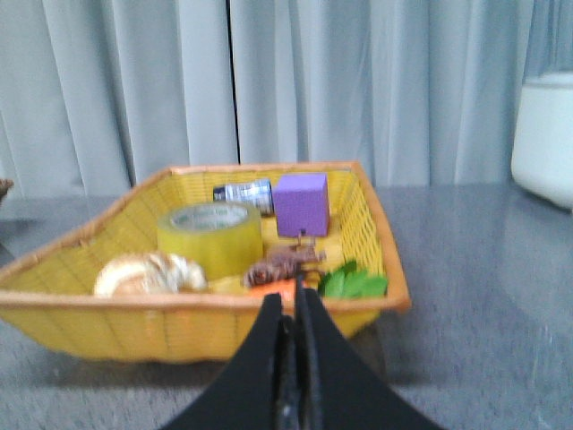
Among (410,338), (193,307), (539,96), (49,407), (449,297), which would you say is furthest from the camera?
(539,96)

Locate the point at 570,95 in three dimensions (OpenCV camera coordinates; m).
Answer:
(0.357, -0.136, 0.552)

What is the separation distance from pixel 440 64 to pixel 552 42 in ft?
0.548

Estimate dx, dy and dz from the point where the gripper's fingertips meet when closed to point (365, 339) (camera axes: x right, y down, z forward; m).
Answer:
(0.061, 0.073, 0.229)

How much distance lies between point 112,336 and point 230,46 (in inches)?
21.84

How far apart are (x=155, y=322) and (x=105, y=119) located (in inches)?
22.45

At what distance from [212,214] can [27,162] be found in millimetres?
475

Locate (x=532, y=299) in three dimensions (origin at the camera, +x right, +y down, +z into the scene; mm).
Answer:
(219, 84, 392)

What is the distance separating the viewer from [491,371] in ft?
0.997

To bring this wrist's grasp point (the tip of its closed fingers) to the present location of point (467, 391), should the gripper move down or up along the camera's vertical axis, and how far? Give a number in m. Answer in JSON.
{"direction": "down", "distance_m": 0.088}

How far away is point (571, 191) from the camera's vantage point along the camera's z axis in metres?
0.571

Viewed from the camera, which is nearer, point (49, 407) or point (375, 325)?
point (49, 407)

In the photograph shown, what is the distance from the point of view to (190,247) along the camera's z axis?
1.400ft

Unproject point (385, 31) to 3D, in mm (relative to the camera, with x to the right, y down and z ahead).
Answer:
(162, -276, 709)

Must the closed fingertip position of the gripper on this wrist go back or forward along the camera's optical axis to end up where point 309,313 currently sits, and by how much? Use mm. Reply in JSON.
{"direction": "back", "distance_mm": 19}

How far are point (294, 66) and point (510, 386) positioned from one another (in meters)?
0.585

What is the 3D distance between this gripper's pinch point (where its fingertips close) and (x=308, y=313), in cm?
2.0

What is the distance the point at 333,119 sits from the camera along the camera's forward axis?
75.2cm

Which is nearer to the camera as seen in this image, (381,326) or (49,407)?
(49,407)

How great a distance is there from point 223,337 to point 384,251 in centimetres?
13.5

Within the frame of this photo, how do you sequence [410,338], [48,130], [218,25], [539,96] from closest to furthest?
[410,338] → [539,96] → [218,25] → [48,130]

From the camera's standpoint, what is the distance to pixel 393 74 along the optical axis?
28.24 inches

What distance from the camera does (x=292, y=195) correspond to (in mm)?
515

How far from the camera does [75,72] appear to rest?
730mm

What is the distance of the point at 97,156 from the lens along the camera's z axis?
2.550 ft

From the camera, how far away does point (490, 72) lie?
71.6 centimetres

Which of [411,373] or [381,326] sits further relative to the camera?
[381,326]
